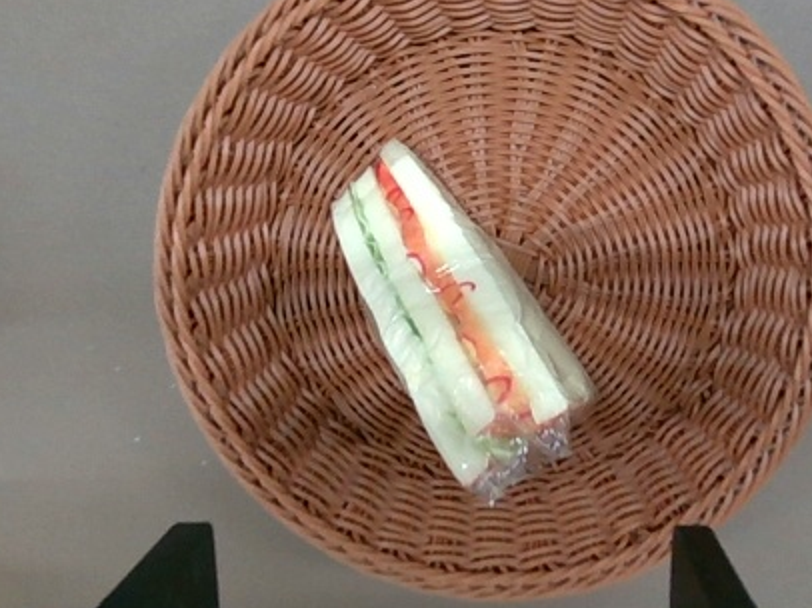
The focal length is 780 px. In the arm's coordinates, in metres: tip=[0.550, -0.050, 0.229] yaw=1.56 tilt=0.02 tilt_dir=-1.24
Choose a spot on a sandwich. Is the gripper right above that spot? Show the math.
Sandwich: pixel (457, 323)
Where the gripper would land: (476, 388)
Gap right in the picture ~ -0.007 m
Gap up in the picture ~ 0.019 m
Picture right, in the arm's axes = (cos(yaw), sin(yaw)) = (cos(1.56), sin(1.56)) = (0.011, 1.000)
Picture up, in the arm's axes = (-sin(yaw), cos(yaw)) = (-1.000, 0.011)
Move = gap right * picture right + gap up * picture up = -0.007 * (0.011, 1.000) + 0.019 * (-1.000, 0.011) = (-0.019, -0.007) m
New position = tip + move = (0.550, -0.050) + (-0.019, -0.007) = (0.531, -0.057) m
Length of the move = sqrt((-0.019)**2 + (-0.007)**2) = 0.02025 m
Lined up (within 0.02 m)? 0.02025 >= 0.02, so no
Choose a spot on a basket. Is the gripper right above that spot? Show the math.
Basket: pixel (703, 199)
Where the gripper would land: (476, 388)
Gap right in the picture ~ 0.101 m
Gap up in the picture ~ 0.057 m
Picture right, in the arm's axes = (cos(yaw), sin(yaw)) = (cos(1.56), sin(1.56)) = (0.011, 1.000)
Picture up, in the arm's axes = (-sin(yaw), cos(yaw)) = (-1.000, 0.011)
Move = gap right * picture right + gap up * picture up = 0.101 * (0.011, 1.000) + 0.057 * (-1.000, 0.011) = (-0.056, 0.102) m
New position = tip + move = (0.550, -0.050) + (-0.056, 0.102) = (0.494, 0.052) m
Length of the move = sqrt((-0.056)**2 + 0.102**2) = 0.116 m
Lined up (within 0.02 m)? 0.116 >= 0.02, so no
